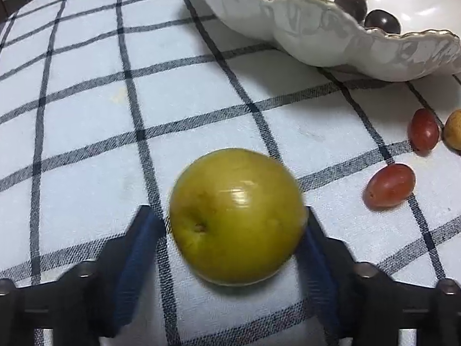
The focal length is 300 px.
i need the depth for the green apple at pixel column 237, row 212
A) 12.0 cm
B) 8.5 cm
-> B
How far should the jaws open to grab the green apple at pixel column 237, row 212?
A) 3.1 cm
B) 4.5 cm
C) 9.0 cm
D) 6.3 cm
-> B
